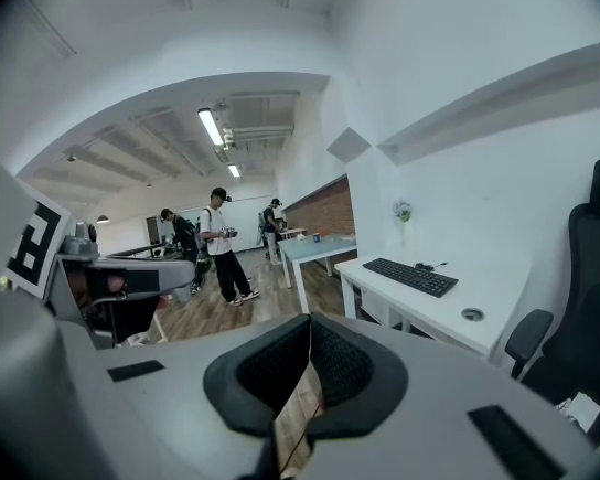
Could you check if the keyboard at (409, 277) is closer to the camera than 0.83 m? Answer: Yes
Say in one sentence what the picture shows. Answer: The picture shows a gripper's view of a white-walled workspace with desks, a black chair and a few people standing in the background.
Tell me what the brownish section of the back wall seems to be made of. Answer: It seems to be made of brick.
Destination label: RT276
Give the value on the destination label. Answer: The destination label reads RT276.
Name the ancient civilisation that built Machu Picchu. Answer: The Inca
Quick check: how far is the desk at (459, 306) from the keyboard at (409, 277), in metres? Reply in plain English. Answer: roughly 0.23 m
Work out how far the desk at (459, 306) is from the camera's viewpoint. (Unit: metres) Reply in plain English. Answer: Roughly 0.35 m from the viewpoint.
Distance of the spot at pixel (257, 309) relative to the spot at pixel (454, 170), in metres? Reply in plain English. Answer: That's roughly 2.32 m.
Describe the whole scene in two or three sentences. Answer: A wide-angle view shows a bright room with white walls, a wood-look floor and ceiling lights, with black gripper fingers in the foreground. A white desk with a black keyboard stands on the right beside a black office chair. Further back, several people in dark caps stand near other tables.
